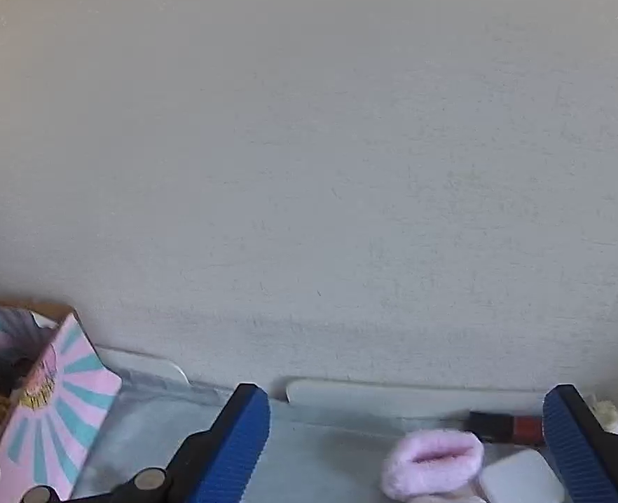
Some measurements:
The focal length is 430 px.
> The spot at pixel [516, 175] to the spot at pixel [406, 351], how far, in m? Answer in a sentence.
From the spot at pixel [516, 175] to the spot at pixel [406, 351] it is 0.156m.
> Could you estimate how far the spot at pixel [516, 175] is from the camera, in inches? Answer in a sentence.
The camera is separated from the spot at pixel [516, 175] by 8.0in.
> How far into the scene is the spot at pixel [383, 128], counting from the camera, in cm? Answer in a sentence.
The depth of the spot at pixel [383, 128] is 21.3cm.
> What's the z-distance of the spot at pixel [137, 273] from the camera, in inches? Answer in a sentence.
The camera sees the spot at pixel [137, 273] at a depth of 12.4in.
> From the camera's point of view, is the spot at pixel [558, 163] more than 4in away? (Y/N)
Y
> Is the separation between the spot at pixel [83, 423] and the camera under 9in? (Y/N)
N
